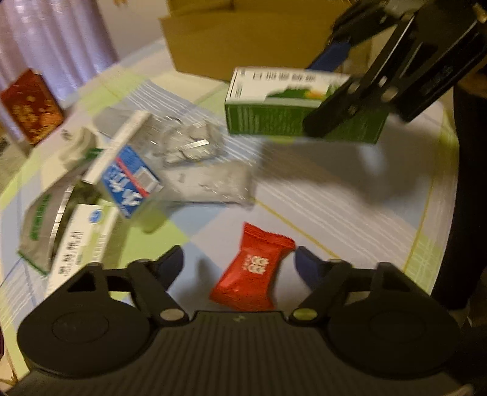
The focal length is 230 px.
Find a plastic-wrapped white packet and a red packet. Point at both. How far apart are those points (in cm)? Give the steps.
Plastic-wrapped white packet: at (224, 182), depth ≈ 20.7 cm
Red packet: at (242, 289), depth ≈ 15.0 cm
Difference across the image ≈ 7.9 cm
Depth difference = 20.7 - 15.0 = 5.7 cm
Straight-line distance = √(difference across the image² + depth difference²) = √(7.9² + 5.7²) = 9.7 cm
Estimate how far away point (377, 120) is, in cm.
12.7
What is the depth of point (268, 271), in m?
0.156
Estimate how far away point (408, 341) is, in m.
0.037
